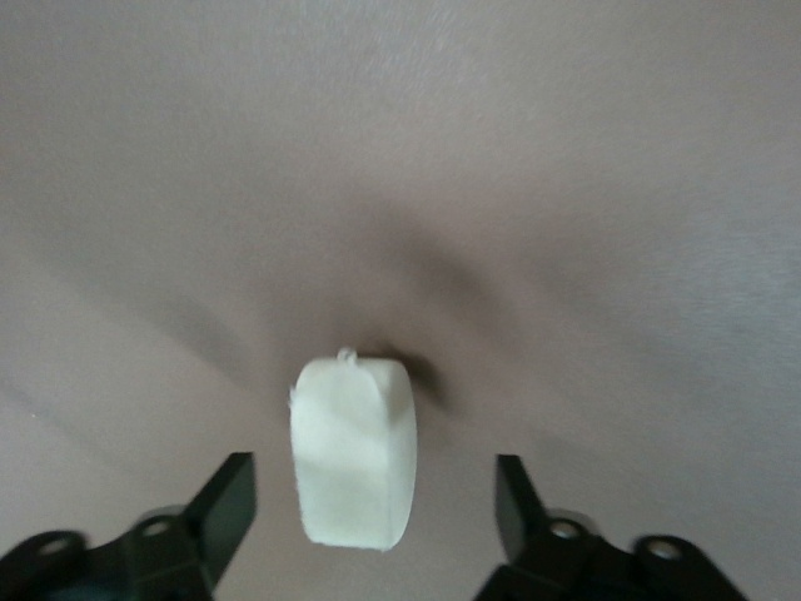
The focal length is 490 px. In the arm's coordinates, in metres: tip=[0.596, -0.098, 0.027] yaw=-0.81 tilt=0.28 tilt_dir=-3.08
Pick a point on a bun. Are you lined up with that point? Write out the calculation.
Bun: at (353, 450)
Where the gripper would land: (373, 489)
Offset right in the picture: about -0.003 m
Offset up in the picture: about 0.023 m
Picture right, in the arm's axes = (cos(yaw), sin(yaw)) = (cos(-0.81), sin(-0.81)) = (0.689, -0.724)
Picture up, in the arm's axes = (-sin(yaw), cos(yaw)) = (0.724, 0.689)
Move = offset right * picture right + offset up * picture up = -0.003 * (0.689, -0.724) + 0.023 * (0.724, 0.689) = (0.015, 0.018) m
Target = tip + move = (0.596, -0.098) + (0.015, 0.018) = (0.611, -0.080) m
Length of the move = sqrt(0.015^2 + 0.018^2) = 0.023 m
Lined up (within 0.02 m)? 0.023 >= 0.02, so no
